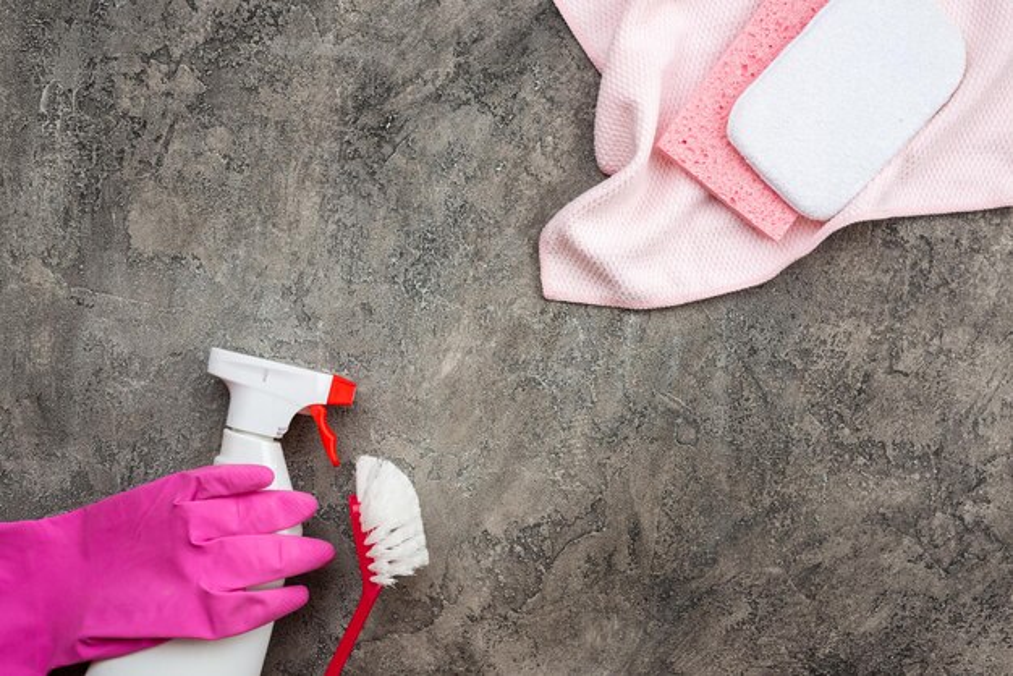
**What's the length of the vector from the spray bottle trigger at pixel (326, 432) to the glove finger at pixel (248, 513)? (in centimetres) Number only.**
7.0

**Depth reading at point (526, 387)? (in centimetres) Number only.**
94.5

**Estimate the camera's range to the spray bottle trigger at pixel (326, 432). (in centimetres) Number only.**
90.4

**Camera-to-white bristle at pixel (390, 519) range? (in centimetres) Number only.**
89.6

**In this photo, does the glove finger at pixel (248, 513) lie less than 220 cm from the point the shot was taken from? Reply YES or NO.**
YES.

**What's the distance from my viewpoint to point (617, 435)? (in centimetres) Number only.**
94.3

